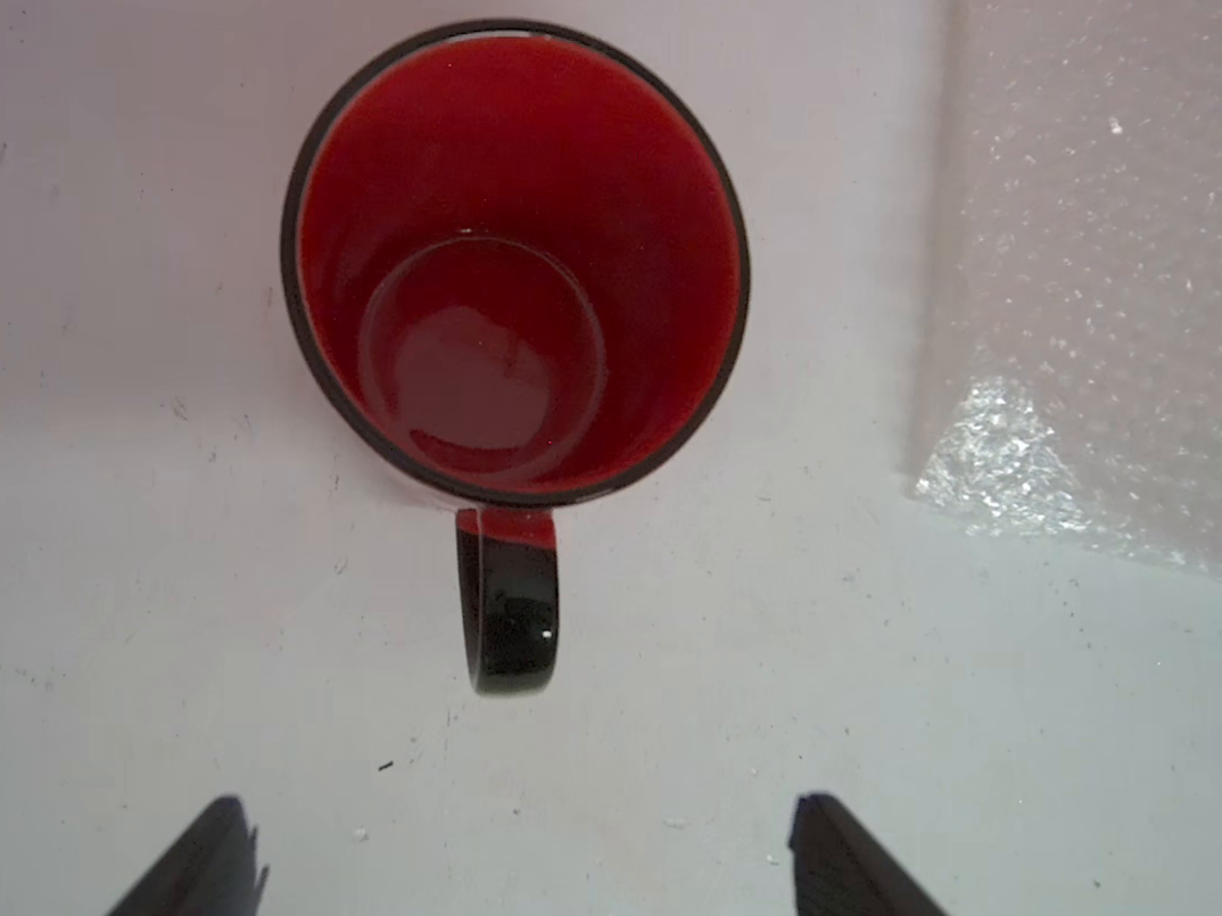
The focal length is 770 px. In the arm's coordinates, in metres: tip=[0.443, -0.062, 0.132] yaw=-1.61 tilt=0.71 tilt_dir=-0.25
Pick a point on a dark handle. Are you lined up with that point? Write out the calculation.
Dark handle: at (512, 610)
Where the gripper would land if it went straight down: (439, 714)
Offset right in the image ~ 0.006 m
Offset up in the image ~ 0.026 m
Image right, in the arm's axes = (cos(yaw), sin(yaw)) = (cos(-1.61), sin(-1.61)) = (-0.039, -0.999)
Image up, in the arm's axes = (-sin(yaw), cos(yaw)) = (0.999, -0.039)
Move = offset right * image right + offset up * image up = 0.006 * (-0.039, -0.999) + 0.026 * (0.999, -0.039) = (0.026, -0.007) m
Goal = tip + move = (0.443, -0.062) + (0.026, -0.007) = (0.469, -0.069) m
Distance to move = sqrt(0.026**2 + (-0.007)**2) = 0.027 m
Lined up (within 0.02 m)? 0.027 >= 0.02, so no
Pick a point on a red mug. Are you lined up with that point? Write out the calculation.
Red mug: at (518, 262)
Where the gripper would land if it went straight down: (439, 714)
Offset right in the image ~ 0.019 m
Offset up in the image ~ 0.119 m
Image right, in the arm's axes = (cos(yaw), sin(yaw)) = (cos(-1.61), sin(-1.61)) = (-0.039, -0.999)
Image up, in the arm's axes = (-sin(yaw), cos(yaw)) = (0.999, -0.039)
Move = offset right * image right + offset up * image up = 0.019 * (-0.039, -0.999) + 0.119 * (0.999, -0.039) = (0.118, -0.024) m
Goal = tip + move = (0.443, -0.062) + (0.118, -0.024) = (0.561, -0.086) m
Distance to move = sqrt(0.118**2 + (-0.024)**2) = 0.120 m
Lined up (within 0.02 m)? 0.120 >= 0.02, so no
